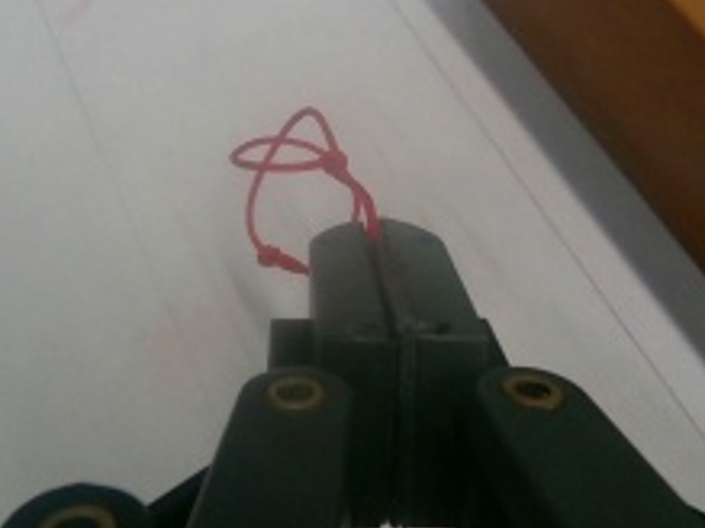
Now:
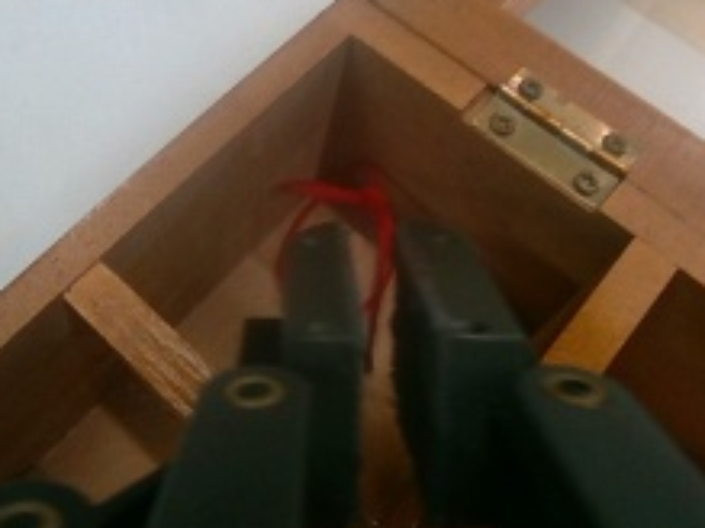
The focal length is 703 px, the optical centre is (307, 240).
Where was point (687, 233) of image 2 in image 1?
out of view
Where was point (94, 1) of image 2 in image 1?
out of view
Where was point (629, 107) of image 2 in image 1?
out of view
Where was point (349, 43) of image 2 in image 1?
out of view
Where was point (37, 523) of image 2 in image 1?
on the gripper
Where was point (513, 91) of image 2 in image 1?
out of view
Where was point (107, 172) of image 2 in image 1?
out of view
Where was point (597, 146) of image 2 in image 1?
out of view
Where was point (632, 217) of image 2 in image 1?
out of view
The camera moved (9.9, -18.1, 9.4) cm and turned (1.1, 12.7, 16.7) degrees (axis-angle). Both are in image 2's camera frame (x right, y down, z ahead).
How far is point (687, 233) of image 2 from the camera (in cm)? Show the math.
Match in image 1: out of view, so can't triangulate
Depth by eye ≈ 10.4 cm
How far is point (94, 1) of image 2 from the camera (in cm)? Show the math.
Match in image 1: out of view, so can't triangulate
Depth by eye ≈ 18.8 cm
